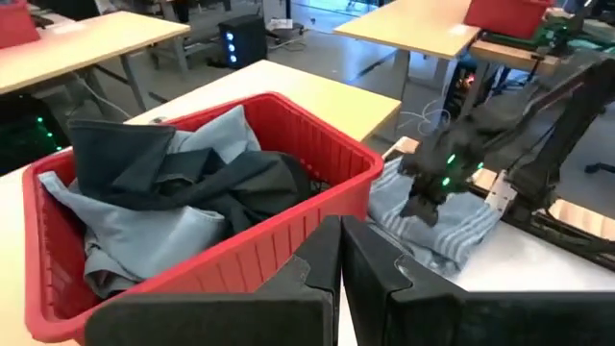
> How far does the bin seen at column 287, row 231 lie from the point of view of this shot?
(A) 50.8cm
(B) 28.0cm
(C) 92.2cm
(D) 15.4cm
(A) 50.8cm
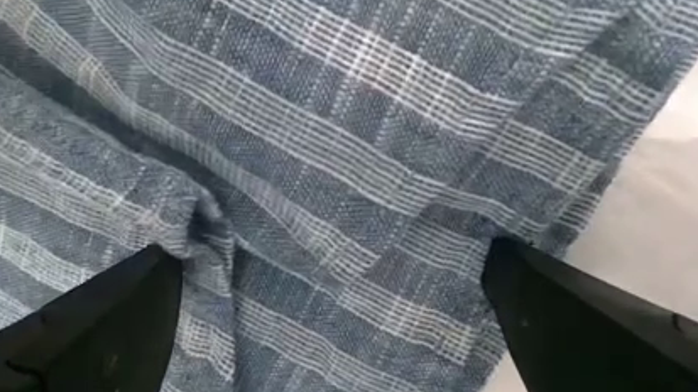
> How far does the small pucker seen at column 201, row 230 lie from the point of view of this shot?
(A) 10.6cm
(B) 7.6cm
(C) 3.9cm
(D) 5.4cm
(A) 10.6cm
